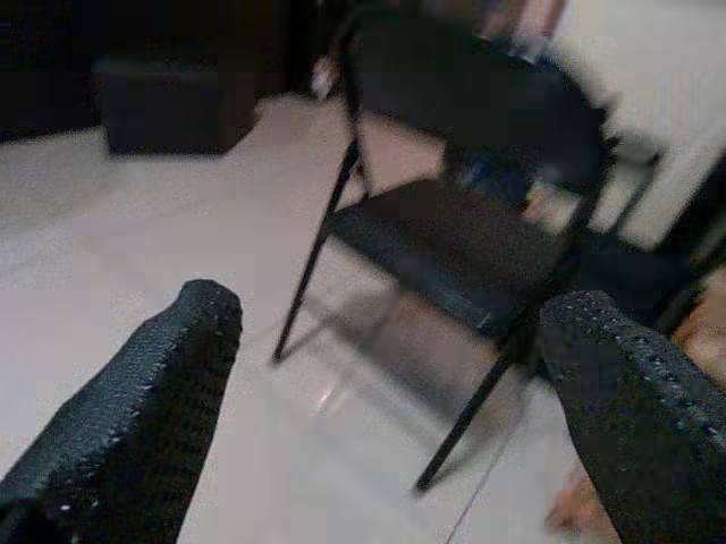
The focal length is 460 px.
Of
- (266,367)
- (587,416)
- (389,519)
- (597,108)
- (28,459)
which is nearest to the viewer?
(28,459)

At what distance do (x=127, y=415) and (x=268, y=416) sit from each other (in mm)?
833

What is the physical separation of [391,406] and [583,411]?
33.24 inches

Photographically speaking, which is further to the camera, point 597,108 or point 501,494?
point 501,494

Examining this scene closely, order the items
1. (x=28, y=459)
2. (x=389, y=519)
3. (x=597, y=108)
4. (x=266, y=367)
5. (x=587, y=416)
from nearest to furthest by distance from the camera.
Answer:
1. (x=28, y=459)
2. (x=587, y=416)
3. (x=597, y=108)
4. (x=389, y=519)
5. (x=266, y=367)

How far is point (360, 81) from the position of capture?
0.69m

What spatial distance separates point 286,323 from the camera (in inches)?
35.37

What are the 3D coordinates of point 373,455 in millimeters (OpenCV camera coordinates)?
(18, 336, 812)

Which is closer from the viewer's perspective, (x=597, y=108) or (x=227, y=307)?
(x=227, y=307)

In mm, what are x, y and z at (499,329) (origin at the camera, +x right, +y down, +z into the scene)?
(188, 87, 630)

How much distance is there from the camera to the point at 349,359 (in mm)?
963

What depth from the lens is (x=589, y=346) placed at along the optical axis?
83 mm

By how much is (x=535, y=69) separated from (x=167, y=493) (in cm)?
52.0

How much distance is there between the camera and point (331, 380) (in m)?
0.92

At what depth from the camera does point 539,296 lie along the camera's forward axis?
2.106 ft

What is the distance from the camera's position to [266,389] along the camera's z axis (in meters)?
0.88

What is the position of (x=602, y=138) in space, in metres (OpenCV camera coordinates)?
(0.254, -0.135, 0.483)

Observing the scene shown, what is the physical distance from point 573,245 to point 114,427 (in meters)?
0.62

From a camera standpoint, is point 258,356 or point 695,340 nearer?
point 695,340

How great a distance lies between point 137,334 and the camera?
0.245ft

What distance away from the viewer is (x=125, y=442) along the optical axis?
58mm

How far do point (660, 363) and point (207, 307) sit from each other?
0.253 feet

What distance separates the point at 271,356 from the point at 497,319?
0.50 meters
